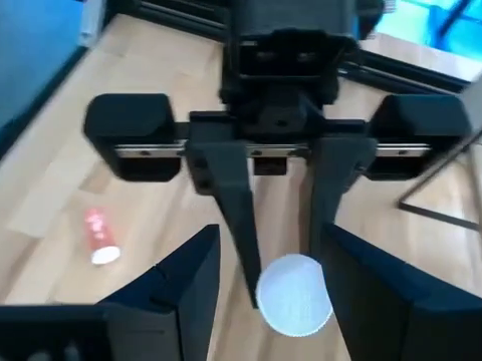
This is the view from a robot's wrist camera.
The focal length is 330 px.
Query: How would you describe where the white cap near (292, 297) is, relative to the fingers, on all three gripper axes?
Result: Right by 0.8 cm, down by 3.2 cm, forward by 0.8 cm.
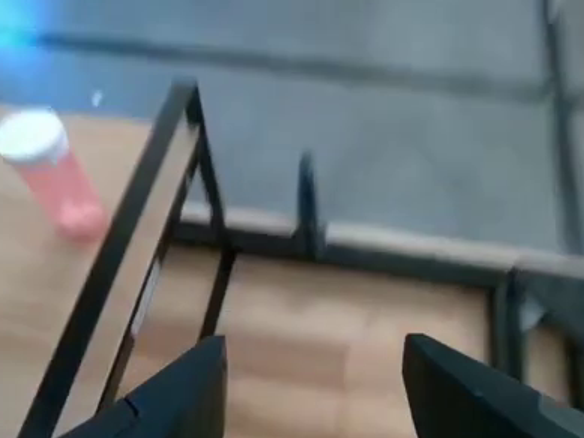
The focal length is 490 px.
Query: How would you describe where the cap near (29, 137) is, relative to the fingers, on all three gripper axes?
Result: Left by 10.7 cm, up by 3.8 cm, forward by 9.8 cm.
